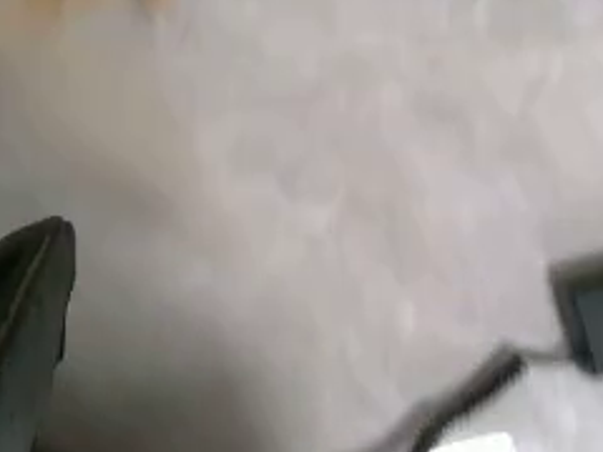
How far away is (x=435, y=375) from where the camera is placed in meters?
0.766

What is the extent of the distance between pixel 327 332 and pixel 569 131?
308mm

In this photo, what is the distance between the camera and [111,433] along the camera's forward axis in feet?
2.532

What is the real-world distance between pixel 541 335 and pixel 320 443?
23.6cm

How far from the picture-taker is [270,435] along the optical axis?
2.519ft

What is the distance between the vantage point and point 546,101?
800 millimetres

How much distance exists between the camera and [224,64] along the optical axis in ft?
2.640

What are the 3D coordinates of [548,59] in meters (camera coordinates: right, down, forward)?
(0.245, -0.164, 0.806)

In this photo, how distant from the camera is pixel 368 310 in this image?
2.539 ft

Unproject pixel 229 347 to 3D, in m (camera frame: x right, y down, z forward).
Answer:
(-0.067, 0.117, 0.771)

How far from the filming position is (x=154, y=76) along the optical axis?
80.4cm

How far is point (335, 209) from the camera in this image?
0.786 metres

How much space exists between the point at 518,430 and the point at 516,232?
0.623ft

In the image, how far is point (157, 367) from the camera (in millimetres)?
770

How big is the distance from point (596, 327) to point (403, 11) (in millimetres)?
361

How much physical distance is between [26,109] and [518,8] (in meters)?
0.493

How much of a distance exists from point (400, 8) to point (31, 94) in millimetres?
369

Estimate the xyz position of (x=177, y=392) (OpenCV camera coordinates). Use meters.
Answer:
(-0.118, 0.160, 0.770)
